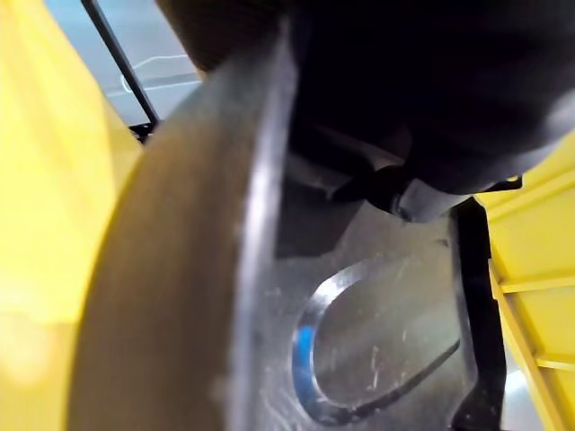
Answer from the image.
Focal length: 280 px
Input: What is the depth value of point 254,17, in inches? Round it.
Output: I'd say 2 in.
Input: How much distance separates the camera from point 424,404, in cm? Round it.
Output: About 14 cm.
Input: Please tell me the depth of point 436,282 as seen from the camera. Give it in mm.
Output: It's 141 mm away.
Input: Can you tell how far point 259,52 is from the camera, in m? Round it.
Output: Maybe 0.05 m.
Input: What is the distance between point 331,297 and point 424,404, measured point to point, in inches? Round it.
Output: That's roughly 4 in.
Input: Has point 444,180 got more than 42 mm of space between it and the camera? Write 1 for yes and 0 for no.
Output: 1
